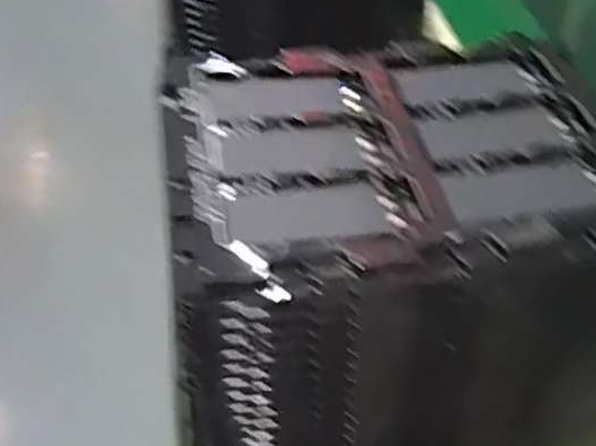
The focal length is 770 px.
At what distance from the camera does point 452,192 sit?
16.65 inches

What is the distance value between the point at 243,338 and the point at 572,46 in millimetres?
1227

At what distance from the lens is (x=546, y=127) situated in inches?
18.24

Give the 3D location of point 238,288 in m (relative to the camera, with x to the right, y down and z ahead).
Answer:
(-0.028, 0.032, 0.369)

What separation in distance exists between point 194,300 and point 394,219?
0.381ft

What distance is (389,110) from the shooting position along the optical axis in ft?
1.588

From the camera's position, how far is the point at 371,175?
17.25 inches

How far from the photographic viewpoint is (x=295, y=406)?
43.4 centimetres

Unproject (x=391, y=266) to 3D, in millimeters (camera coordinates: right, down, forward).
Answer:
(46, 22, 375)

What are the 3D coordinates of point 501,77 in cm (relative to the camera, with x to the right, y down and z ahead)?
(13.4, -9.3, 51.4)

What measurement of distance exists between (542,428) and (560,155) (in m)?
0.169

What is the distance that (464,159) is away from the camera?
0.441m

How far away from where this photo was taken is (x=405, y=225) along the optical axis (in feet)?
1.334

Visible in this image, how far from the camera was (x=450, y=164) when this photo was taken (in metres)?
0.437

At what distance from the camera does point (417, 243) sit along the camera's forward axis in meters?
0.379

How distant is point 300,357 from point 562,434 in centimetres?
18.5
